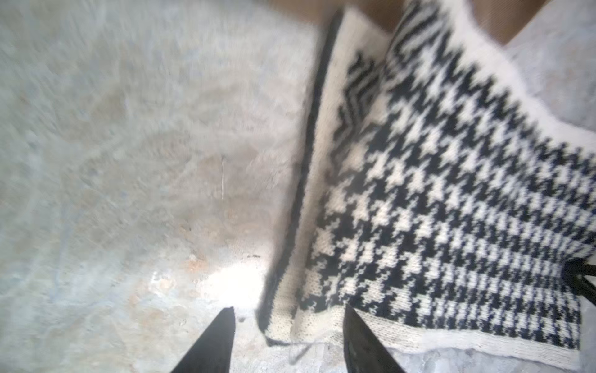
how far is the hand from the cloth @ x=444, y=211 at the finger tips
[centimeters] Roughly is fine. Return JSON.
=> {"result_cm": 14}
